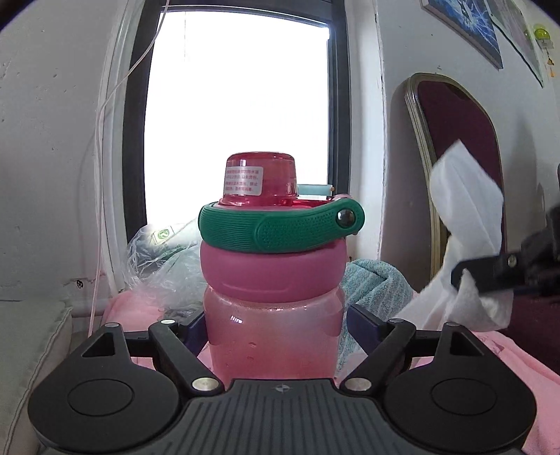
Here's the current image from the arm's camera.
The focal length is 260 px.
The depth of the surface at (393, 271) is 0.24 meters.
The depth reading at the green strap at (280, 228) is 0.08 meters.
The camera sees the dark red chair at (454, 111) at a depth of 0.42 meters.
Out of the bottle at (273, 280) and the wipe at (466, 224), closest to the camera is the bottle.
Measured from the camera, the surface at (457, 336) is 0.08 meters away.
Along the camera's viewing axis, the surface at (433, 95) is 0.40 meters out.
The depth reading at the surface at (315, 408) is 0.05 meters.
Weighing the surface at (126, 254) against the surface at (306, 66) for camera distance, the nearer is the surface at (126, 254).
